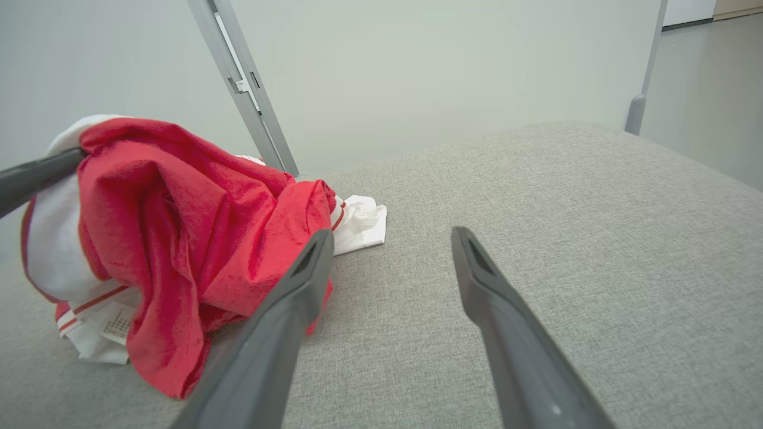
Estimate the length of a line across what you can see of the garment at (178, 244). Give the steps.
Actual size: about 15.8 cm
Opposite edges: (133, 365), (216, 146)
Apparent size = sqrt((216 - 133)^2 + (365 - 146)^2) = 234 px
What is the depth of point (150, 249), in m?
0.177
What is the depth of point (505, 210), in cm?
27.5
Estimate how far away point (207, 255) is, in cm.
19.0
